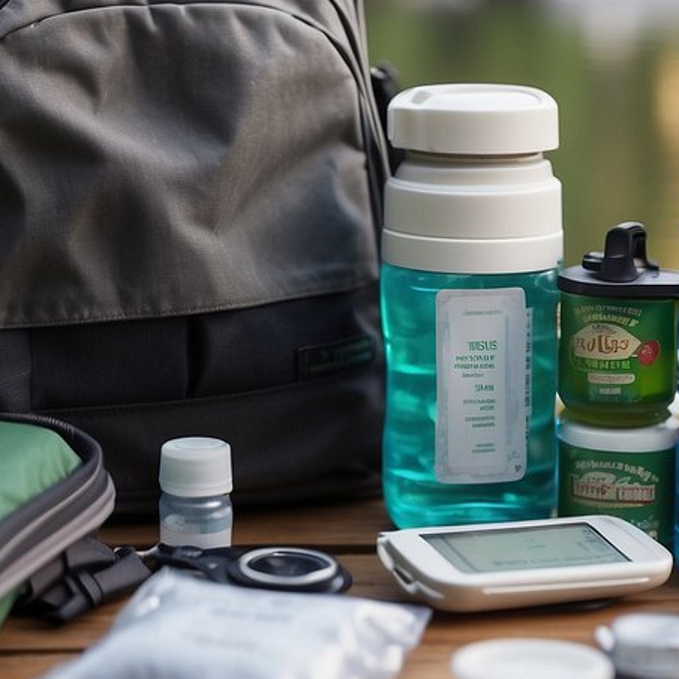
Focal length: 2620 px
What width must the gripper clear to close on the small container with black flip lid at [618, 333]?
1) 0.11 m
2) 0.05 m
2)
Please tell me how long the small container with black flip lid at [618, 333] is.
1) 0.15 m
2) 0.06 m
3) 0.10 m
4) 0.23 m
3)
Before I go further, how long is the white handheld gps device?
1) 0.08 m
2) 0.13 m
2)
